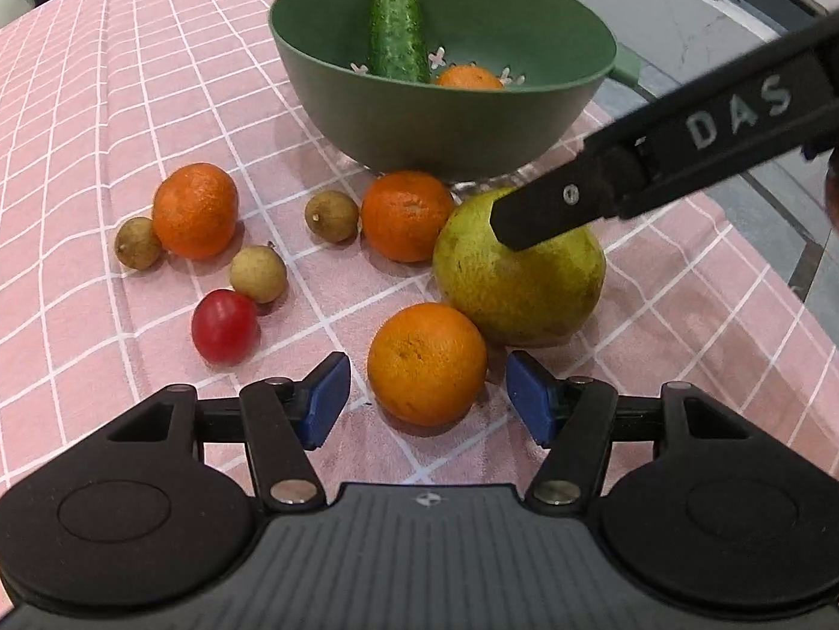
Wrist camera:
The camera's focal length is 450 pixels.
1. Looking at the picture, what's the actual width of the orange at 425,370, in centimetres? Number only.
4.0
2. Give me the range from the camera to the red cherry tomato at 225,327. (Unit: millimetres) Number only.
162
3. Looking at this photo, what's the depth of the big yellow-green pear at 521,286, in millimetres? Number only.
149
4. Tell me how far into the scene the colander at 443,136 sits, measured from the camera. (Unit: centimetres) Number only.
18.7
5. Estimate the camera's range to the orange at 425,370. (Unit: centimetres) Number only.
13.4
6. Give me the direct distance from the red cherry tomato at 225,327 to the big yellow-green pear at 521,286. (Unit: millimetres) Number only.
113
